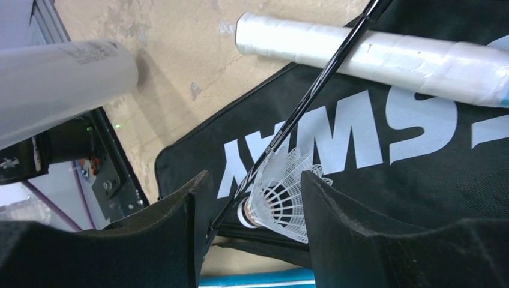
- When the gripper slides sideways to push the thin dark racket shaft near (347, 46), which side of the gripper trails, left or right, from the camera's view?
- Left.
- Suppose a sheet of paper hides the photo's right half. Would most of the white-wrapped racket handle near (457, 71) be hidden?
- Yes.
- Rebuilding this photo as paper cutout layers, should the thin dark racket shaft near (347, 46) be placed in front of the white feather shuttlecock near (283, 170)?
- Yes.
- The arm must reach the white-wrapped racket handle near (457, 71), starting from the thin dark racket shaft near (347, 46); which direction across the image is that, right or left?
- Right.
